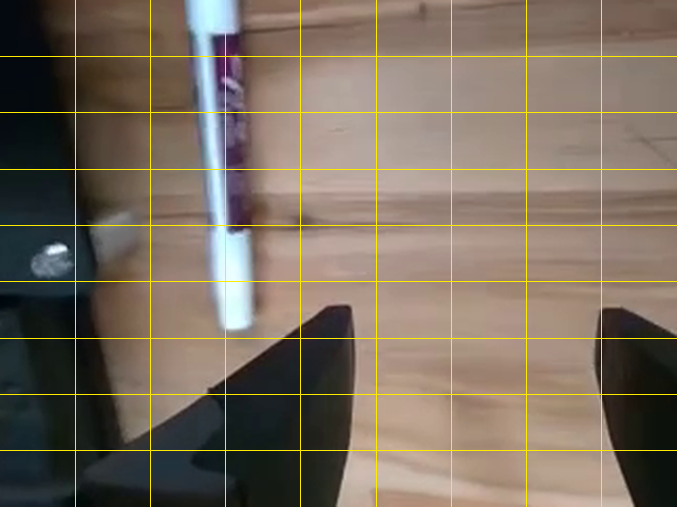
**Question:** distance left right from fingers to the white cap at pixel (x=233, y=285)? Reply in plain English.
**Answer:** Probably 0.061 m to the left.

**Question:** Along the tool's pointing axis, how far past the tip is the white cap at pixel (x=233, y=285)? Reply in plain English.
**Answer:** Roughly 0.066 m.

